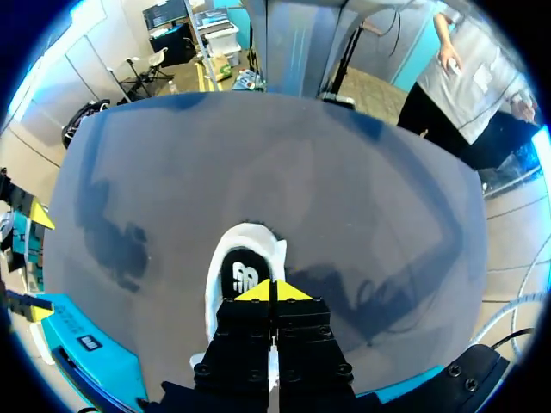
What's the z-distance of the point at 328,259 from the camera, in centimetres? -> 27.4 centimetres
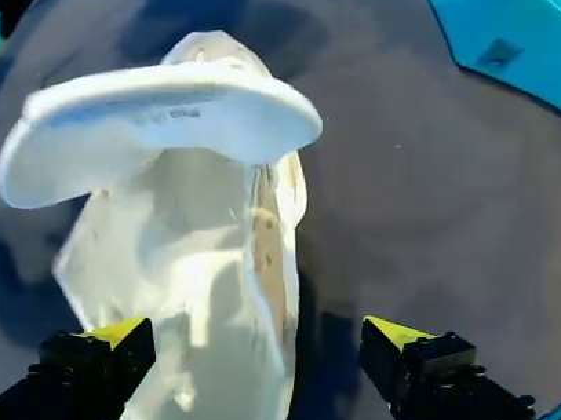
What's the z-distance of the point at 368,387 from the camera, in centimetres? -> 18.0 centimetres
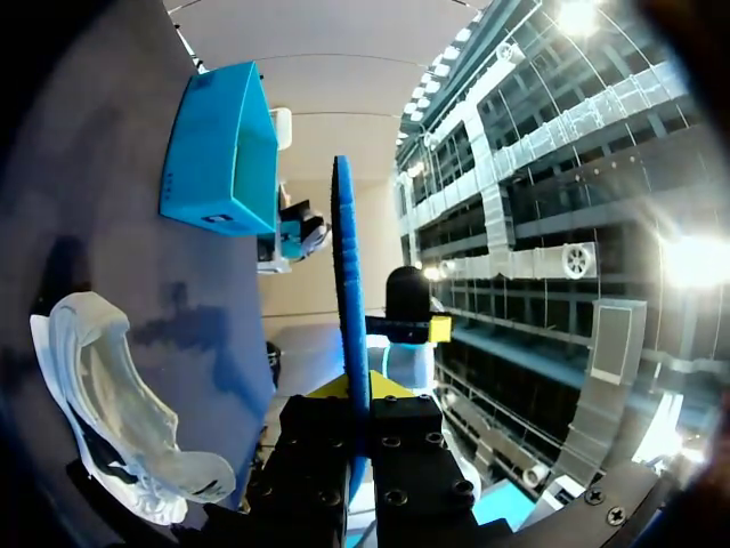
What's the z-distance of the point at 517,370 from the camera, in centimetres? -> 383.5 centimetres
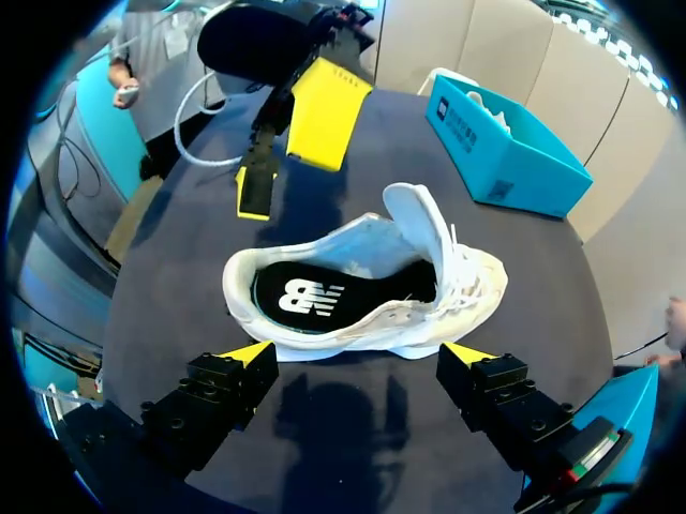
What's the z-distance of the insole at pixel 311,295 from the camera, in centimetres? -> 18.1 centimetres
